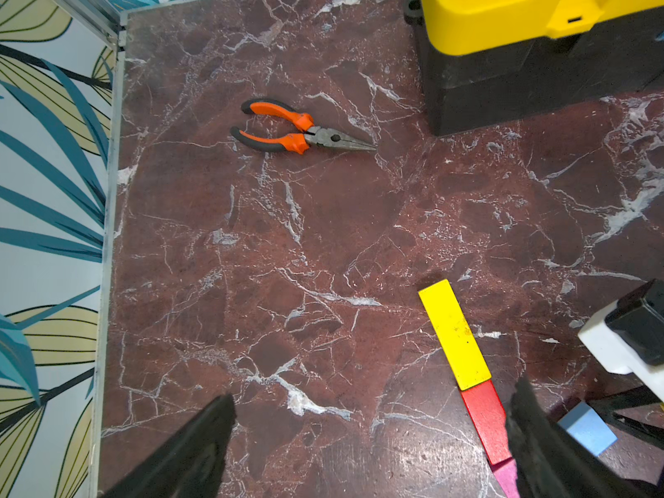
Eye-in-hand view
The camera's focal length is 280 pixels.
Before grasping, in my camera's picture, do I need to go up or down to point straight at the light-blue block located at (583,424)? down
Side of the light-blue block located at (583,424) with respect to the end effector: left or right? right
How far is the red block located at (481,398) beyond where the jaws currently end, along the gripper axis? 10.1 cm
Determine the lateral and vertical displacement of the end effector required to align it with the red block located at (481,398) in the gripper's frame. 9.9 cm right / 13.4 cm down
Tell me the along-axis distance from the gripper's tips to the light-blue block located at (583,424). 8.4 cm
